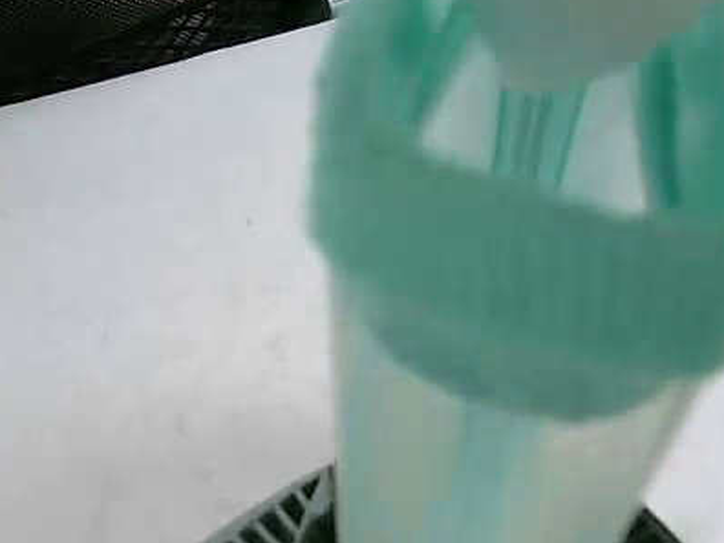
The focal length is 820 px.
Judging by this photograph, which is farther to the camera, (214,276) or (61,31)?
(61,31)

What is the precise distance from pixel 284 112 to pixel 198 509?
21.8 cm

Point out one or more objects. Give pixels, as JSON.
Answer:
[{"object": "clear pouch", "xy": [540, 271]}]

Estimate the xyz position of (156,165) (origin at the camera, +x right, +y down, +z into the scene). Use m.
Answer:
(-0.097, -0.050, 0.401)

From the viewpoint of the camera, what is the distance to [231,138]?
0.409 m

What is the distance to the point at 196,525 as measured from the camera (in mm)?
263

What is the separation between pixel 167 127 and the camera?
1.383ft

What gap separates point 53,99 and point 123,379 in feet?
0.667

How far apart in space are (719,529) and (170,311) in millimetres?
214

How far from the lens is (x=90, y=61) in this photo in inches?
26.52

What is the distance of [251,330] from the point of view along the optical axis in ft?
1.052

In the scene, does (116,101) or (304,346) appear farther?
(116,101)

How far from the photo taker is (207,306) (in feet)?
1.090

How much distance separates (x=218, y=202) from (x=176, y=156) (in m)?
0.044

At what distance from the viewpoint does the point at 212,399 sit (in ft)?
0.981

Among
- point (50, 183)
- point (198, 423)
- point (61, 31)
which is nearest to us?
point (198, 423)

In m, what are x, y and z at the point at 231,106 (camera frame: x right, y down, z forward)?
(-0.066, -0.083, 0.428)

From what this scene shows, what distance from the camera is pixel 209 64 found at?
1.499 feet
